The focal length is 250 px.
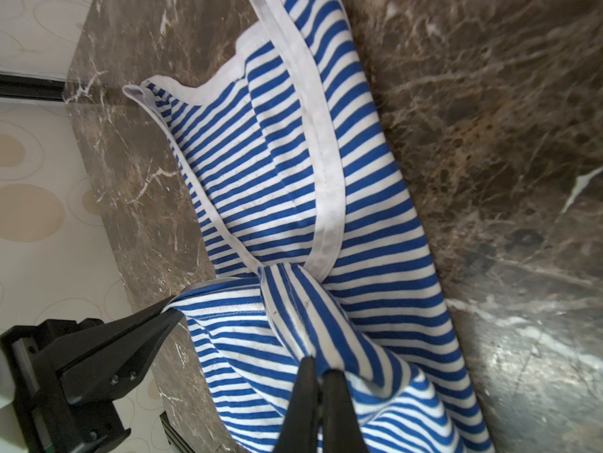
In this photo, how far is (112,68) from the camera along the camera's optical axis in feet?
1.082

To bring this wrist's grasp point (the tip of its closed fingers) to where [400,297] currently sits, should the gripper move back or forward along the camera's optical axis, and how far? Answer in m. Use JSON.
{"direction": "forward", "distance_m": 0.036}

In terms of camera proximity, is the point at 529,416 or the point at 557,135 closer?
the point at 557,135

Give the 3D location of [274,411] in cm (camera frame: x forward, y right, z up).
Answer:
(18.3, -1.8, -12.3)

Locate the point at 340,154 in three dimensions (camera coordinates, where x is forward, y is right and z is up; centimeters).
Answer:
(13.2, 2.1, 3.5)

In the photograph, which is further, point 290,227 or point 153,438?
point 153,438

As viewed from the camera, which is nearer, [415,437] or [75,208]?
[415,437]

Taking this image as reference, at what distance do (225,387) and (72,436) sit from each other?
9.3 cm

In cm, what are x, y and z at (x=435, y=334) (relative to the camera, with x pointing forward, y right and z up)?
(12.3, 6.8, -5.1)

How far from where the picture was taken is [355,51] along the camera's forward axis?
0.376 ft

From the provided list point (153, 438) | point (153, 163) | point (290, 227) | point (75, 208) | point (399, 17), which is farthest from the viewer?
point (153, 438)

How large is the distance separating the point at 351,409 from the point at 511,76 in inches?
4.70

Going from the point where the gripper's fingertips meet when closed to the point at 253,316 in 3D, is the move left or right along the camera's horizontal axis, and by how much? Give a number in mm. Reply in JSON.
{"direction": "left", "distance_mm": 39}

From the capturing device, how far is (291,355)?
116mm

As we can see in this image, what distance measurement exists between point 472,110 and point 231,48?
164 mm

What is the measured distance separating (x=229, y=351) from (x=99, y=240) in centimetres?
58.1

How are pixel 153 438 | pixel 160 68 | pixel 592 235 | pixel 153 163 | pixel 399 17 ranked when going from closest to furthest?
pixel 592 235 → pixel 399 17 → pixel 160 68 → pixel 153 163 → pixel 153 438

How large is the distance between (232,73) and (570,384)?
24.2cm

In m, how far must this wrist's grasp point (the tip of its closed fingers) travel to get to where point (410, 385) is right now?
0.050

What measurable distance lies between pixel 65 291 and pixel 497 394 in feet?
2.401

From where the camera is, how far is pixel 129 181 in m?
0.391

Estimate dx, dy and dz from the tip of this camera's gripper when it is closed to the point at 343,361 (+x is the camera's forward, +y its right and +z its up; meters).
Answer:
(0.002, 0.008, 0.002)

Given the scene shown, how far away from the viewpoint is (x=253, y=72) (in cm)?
16.2

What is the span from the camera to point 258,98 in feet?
0.541

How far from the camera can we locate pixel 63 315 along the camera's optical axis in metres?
0.559

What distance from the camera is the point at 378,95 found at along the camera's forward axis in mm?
123

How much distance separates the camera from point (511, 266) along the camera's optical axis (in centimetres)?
10.2
